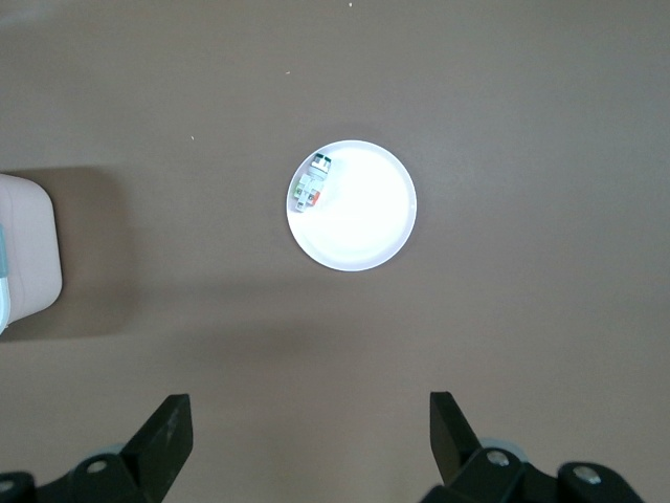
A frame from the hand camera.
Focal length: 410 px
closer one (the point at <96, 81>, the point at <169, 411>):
the point at <169, 411>
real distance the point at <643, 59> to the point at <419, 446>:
64.7 cm
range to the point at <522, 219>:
58.6 cm
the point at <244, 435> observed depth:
62.7 cm
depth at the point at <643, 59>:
56.2 cm
